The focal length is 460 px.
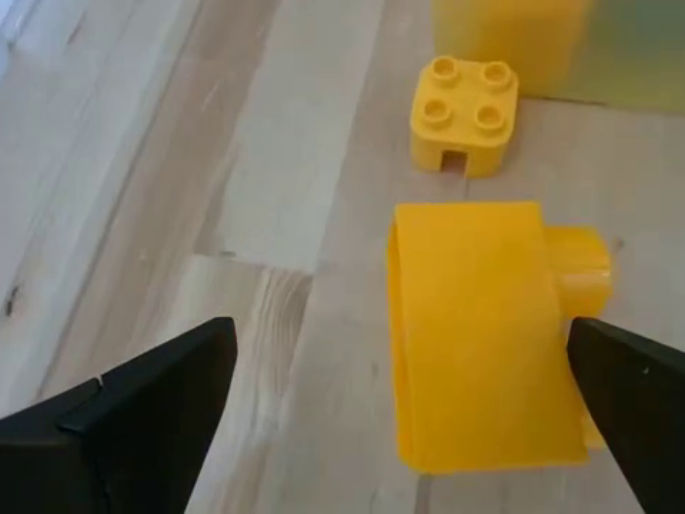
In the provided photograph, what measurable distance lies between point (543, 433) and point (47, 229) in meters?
0.18

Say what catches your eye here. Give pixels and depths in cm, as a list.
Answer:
- yellow block (484, 336): 10.9 cm

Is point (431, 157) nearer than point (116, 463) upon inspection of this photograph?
No

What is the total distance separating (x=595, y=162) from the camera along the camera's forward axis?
0.494 feet

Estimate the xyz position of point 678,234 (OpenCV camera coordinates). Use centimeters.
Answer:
(10.6, -0.7, 13.9)

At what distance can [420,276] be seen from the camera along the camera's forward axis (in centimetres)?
11.6

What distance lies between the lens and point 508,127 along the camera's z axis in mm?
138

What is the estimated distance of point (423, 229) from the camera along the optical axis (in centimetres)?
12.2

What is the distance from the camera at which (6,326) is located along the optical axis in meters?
0.16

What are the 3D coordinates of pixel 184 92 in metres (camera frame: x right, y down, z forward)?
(-0.062, -0.065, 0.185)

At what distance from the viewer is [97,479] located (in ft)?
0.20

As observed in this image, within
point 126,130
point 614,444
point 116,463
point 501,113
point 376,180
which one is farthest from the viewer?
point 126,130

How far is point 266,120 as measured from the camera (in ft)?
0.57

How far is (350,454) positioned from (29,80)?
198 millimetres

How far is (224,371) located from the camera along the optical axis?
102mm

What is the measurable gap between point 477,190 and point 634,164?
53 millimetres

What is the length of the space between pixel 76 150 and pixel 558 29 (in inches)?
6.89

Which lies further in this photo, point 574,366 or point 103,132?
point 103,132
